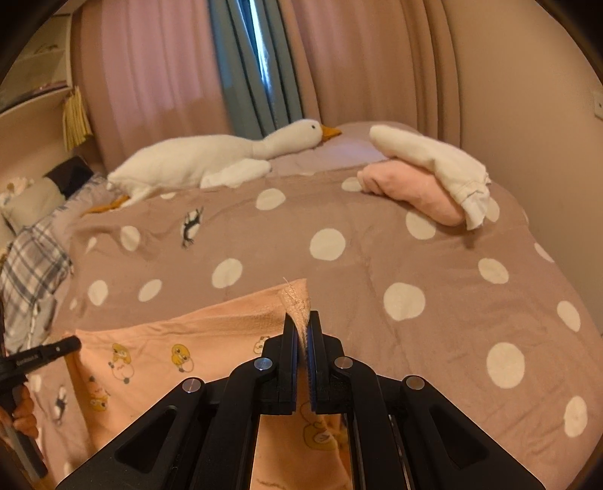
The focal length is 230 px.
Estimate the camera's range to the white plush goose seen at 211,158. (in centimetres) Estimated at 63.5 cm.
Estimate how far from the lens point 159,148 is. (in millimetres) Estimated at 585 mm.
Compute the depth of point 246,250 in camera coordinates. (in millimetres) 462 mm or so.
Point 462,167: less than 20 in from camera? Yes
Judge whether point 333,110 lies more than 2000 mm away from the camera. No
